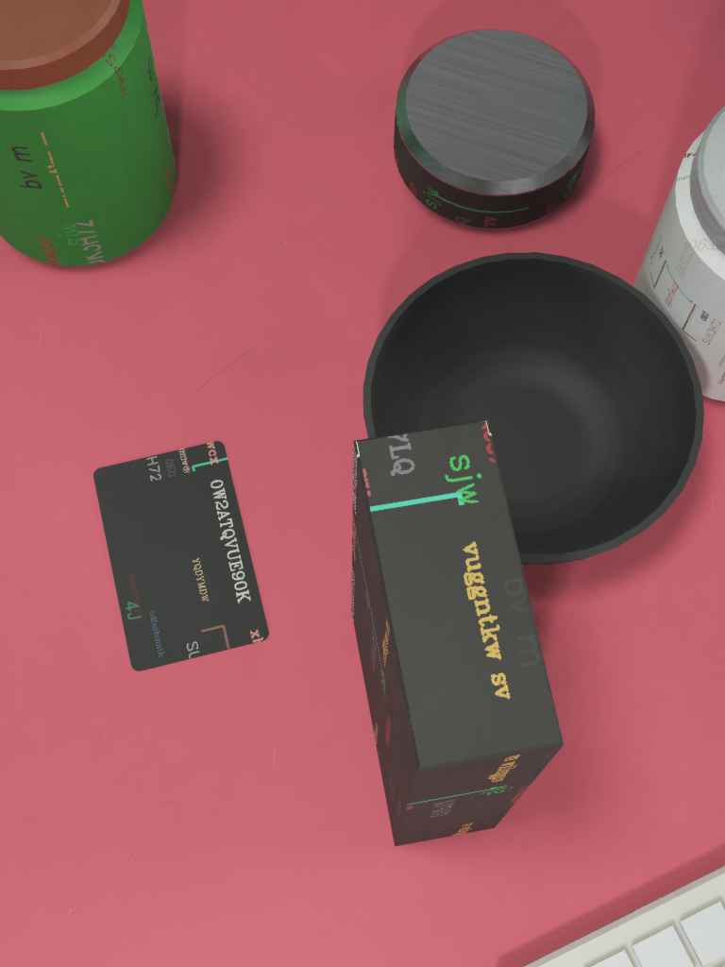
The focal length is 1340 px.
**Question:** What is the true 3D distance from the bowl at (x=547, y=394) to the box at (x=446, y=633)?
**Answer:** Approximately 22.8 centimetres

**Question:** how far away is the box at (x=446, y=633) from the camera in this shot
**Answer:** Approximately 34.4 centimetres

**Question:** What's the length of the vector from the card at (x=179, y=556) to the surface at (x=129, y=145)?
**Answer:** Approximately 16.0 centimetres

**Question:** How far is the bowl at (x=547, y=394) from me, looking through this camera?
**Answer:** Approximately 55.2 centimetres

